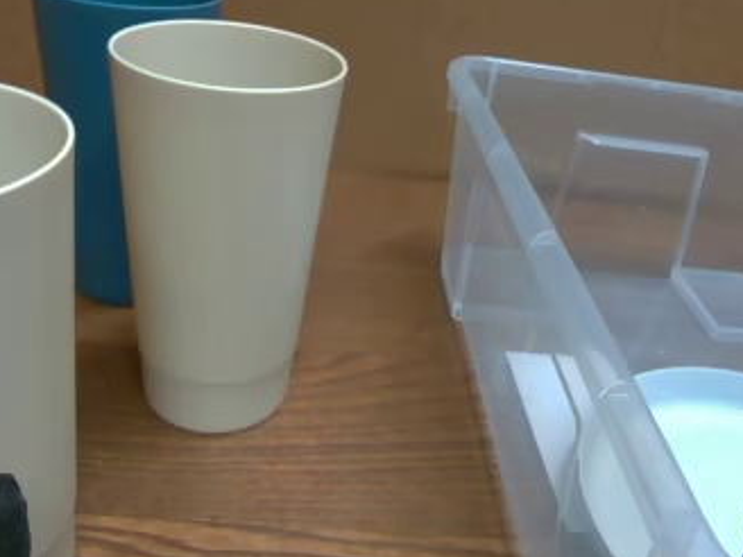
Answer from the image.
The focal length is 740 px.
- Hooking the dark blue cup at <82, 21> and towing it rightward across the picture would take it which way, away from the centre or toward the centre? Format: JSON
- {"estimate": "toward the centre"}
- Because of the dark blue cup at <82, 21>, which side of the frame is the safe lane, right or left? Format: JSON
- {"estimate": "right"}
